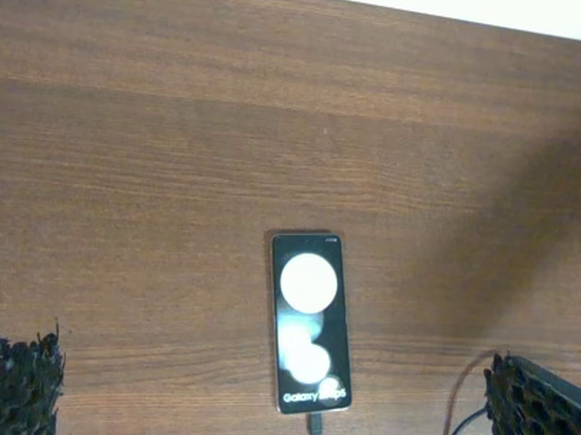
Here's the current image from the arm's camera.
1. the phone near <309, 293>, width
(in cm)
About 7.0 centimeters, judging by the image.
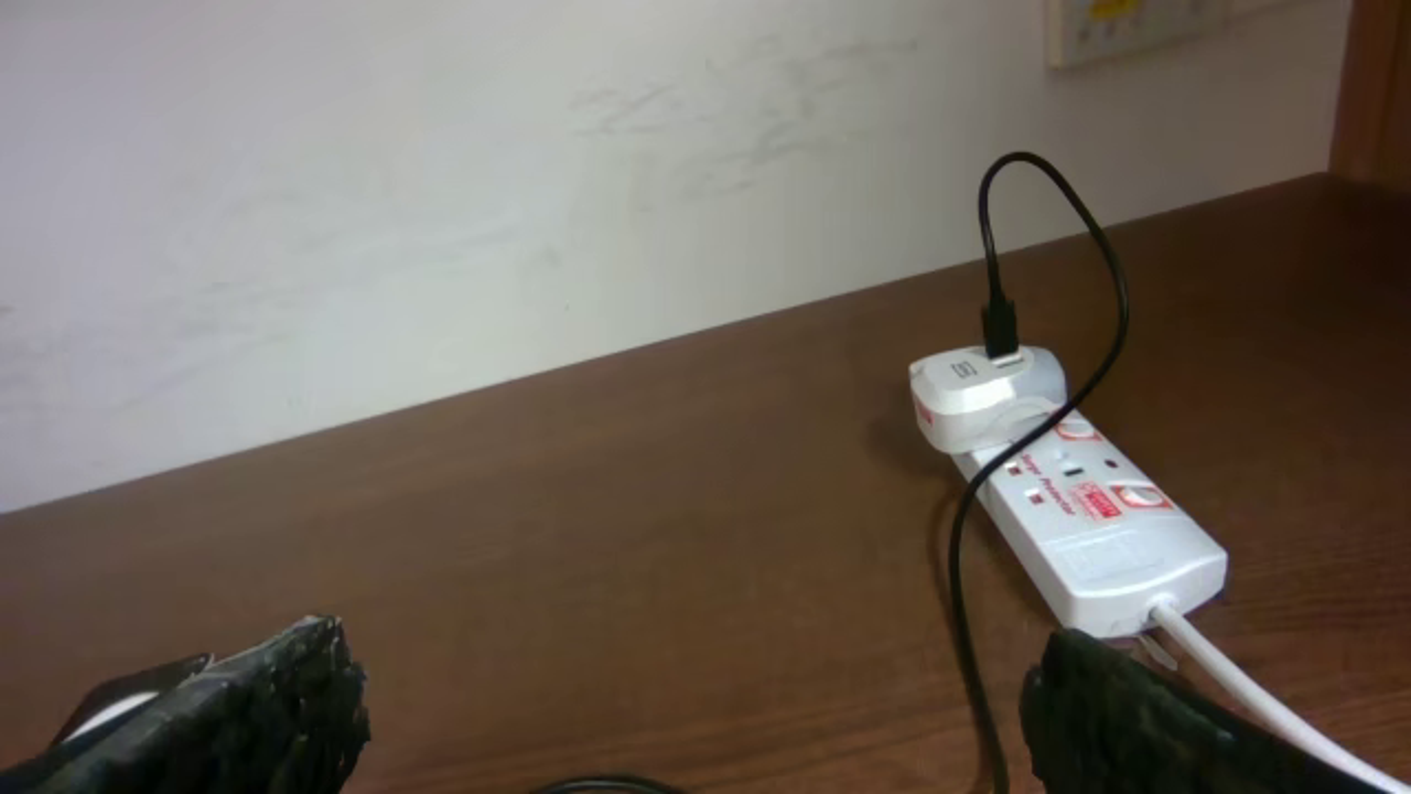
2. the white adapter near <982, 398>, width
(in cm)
About 7.1 centimeters, judging by the image.
